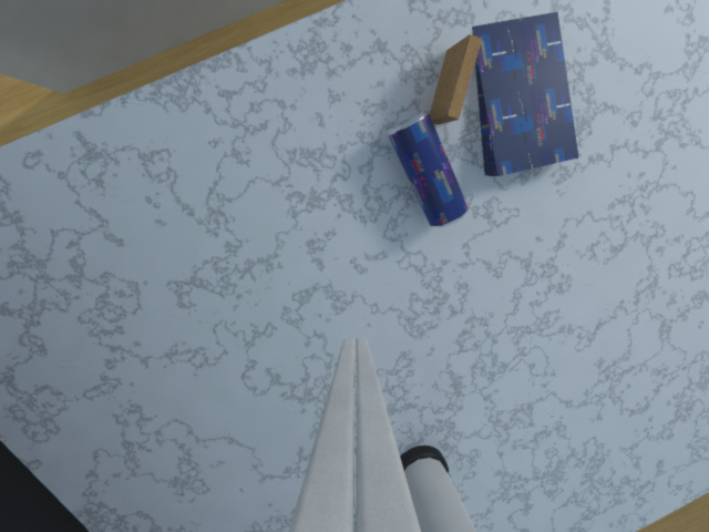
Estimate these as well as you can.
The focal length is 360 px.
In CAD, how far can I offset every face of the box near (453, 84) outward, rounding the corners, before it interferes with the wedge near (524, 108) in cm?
approx. 2.2 cm
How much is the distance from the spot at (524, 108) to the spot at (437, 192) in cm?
approx. 16.3 cm
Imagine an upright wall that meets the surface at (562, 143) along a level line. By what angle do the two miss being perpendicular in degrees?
approx. 10°
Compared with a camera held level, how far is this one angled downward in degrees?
approx. 71°
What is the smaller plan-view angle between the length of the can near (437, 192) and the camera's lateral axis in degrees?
approx. 62°
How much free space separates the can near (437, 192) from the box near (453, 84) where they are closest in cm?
approx. 0.6 cm
